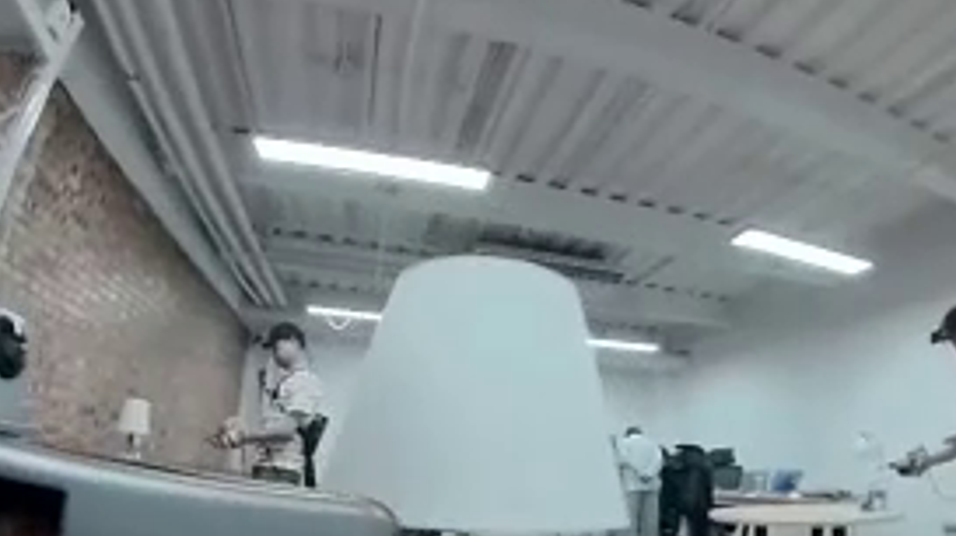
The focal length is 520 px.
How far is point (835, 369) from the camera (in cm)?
413.5
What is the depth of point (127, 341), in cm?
258.5
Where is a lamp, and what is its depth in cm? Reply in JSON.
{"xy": [467, 411], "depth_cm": 28.9}
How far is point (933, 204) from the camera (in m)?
3.366
